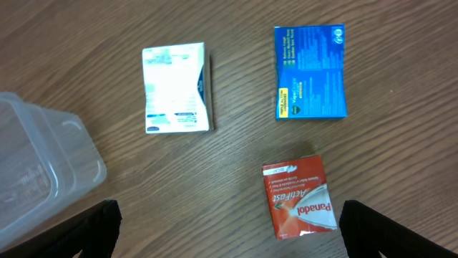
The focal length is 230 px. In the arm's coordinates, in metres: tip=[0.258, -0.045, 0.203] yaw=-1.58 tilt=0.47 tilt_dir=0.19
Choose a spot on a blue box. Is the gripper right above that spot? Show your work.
Blue box: pixel (309, 45)
Where the gripper would land: (243, 160)
Error right in the picture ≈ 0.079 m
Error up in the picture ≈ 0.140 m
Picture right, in the arm's axes = (cos(yaw), sin(yaw)) = (cos(-1.58), sin(-1.58)) = (-0.009, -1.000)
Picture up, in the arm's axes = (-sin(yaw), cos(yaw)) = (1.000, -0.009)
Move = error right * picture right + error up * picture up = 0.079 * (-0.009, -1.000) + 0.140 * (1.000, -0.009) = (0.139, -0.080) m
Target = tip + move = (0.258, -0.045) + (0.139, -0.080) = (0.397, -0.125) m
Length of the move = sqrt(0.139^2 + (-0.080)^2) = 0.160 m
Lined up (within 0.02 m)? 0.160 >= 0.02, so no
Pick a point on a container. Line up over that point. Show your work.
Container: pixel (53, 168)
Where the gripper would land: (243, 160)
Error right in the picture ≈ -0.188 m
Error up in the picture ≈ -0.003 m
Picture right, in the arm's axes = (cos(yaw), sin(yaw)) = (cos(-1.58), sin(-1.58)) = (-0.009, -1.000)
Picture up, in the arm's axes = (-sin(yaw), cos(yaw)) = (1.000, -0.009)
Move = error right * picture right + error up * picture up = -0.188 * (-0.009, -1.000) + (-0.003) * (1.000, -0.009) = (-0.001, 0.188) m
Target = tip + move = (0.258, -0.045) + (-0.001, 0.188) = (0.257, 0.143) m
Length of the move = sqrt((-0.001)^2 + 0.188^2) = 0.188 m
Lined up already (within 0.02 m)? 0.188 >= 0.02, so no
